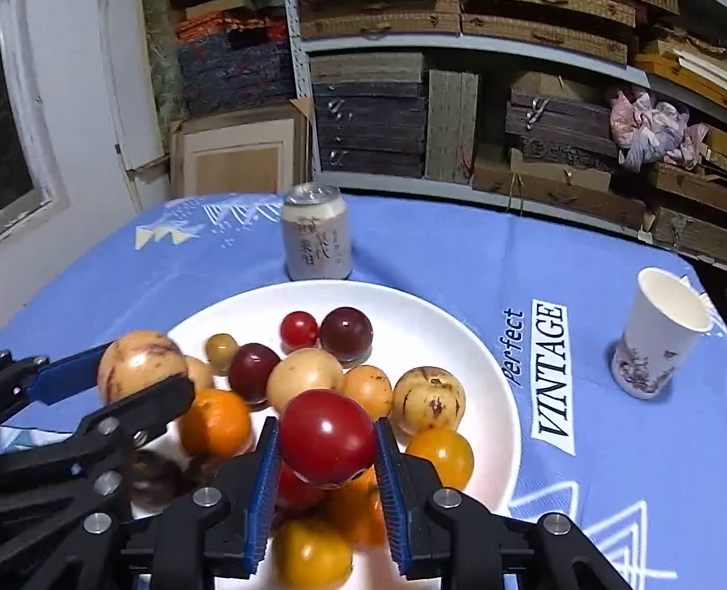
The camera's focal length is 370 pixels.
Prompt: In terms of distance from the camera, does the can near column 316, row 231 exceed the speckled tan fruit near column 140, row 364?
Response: Yes.

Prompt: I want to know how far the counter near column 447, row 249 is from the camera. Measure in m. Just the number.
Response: 0.410

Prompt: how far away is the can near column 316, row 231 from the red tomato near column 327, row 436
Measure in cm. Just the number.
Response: 25.1

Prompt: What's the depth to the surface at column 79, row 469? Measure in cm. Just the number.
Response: 7.4

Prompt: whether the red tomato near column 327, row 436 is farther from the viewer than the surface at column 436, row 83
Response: No.

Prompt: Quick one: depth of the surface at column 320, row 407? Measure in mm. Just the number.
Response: 107

